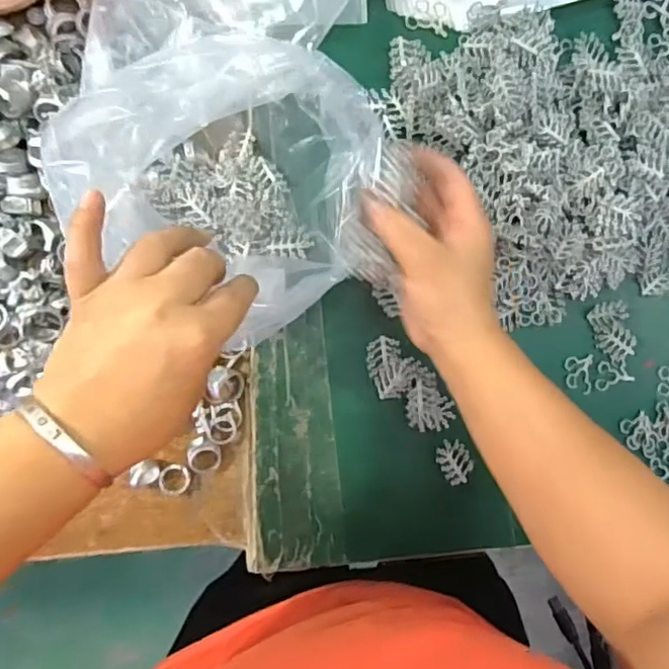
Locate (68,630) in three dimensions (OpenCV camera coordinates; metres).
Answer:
(-0.507, 0.581, 1.292)

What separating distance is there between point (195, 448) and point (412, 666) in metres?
0.251

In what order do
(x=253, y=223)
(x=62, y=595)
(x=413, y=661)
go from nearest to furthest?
(x=413, y=661)
(x=253, y=223)
(x=62, y=595)

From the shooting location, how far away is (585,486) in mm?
300

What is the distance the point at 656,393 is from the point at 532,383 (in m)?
0.219

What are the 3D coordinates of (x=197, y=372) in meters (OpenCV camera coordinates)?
(-0.063, 0.017, 0.295)

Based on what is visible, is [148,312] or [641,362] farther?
[641,362]

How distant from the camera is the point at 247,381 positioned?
18.47 inches

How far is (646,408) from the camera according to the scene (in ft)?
1.515

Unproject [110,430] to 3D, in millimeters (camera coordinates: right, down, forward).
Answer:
(-96, 42, 282)

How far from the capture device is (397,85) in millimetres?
445

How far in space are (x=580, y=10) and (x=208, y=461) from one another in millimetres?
488

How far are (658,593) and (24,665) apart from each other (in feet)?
4.379

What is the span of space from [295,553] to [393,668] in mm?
200

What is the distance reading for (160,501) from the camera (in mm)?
482

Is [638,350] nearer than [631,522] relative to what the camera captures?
No

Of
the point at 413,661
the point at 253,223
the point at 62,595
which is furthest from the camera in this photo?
the point at 62,595

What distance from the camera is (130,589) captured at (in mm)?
1320

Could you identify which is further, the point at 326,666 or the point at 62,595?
the point at 62,595

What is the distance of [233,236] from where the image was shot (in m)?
0.434

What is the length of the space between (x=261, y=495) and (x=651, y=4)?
0.539 meters

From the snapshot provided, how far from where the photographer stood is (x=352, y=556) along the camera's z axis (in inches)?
18.40

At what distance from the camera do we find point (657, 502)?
11.21 inches
